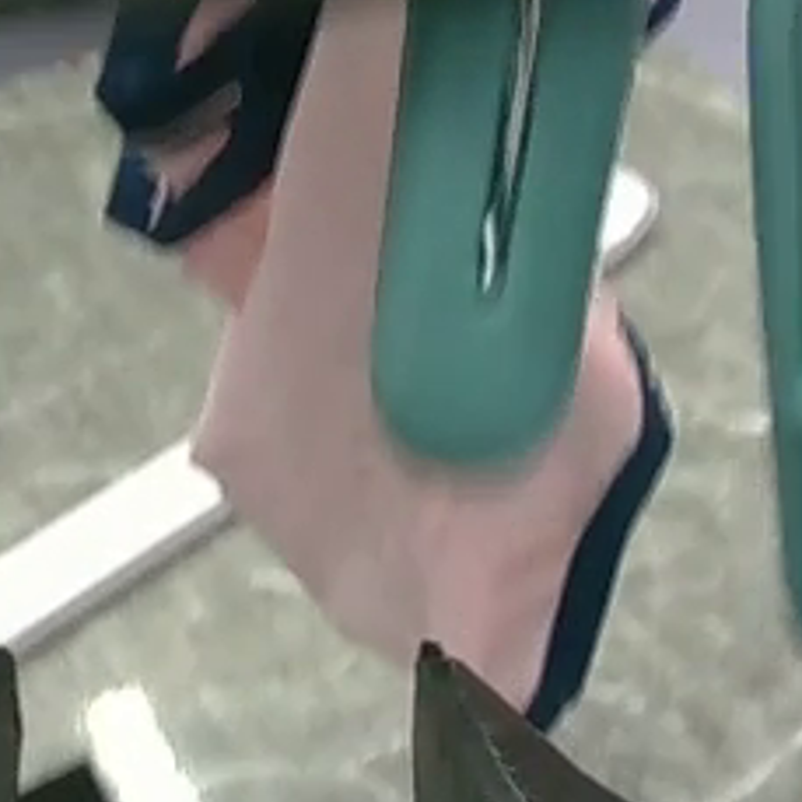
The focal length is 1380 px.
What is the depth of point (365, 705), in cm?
50.8
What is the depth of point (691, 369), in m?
0.591
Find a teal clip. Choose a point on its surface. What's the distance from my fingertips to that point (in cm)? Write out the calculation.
Where the fingertips would meet: at (208, 686), depth ≈ 14.9 cm
Teal clip: at (516, 50), depth ≈ 8.9 cm
Ahead = object depth − fingertip depth = 8.9 − 14.9 = -6.0 cm
Right of the fingertips ≈ 2.2 cm
Down from the fingertips ≈ -4.9 cm
Distance = √(ahead² + right² + down²) = √((-6.0)² + 2.2² + (-4.9)²) = 8.1 cm
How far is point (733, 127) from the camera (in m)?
0.668
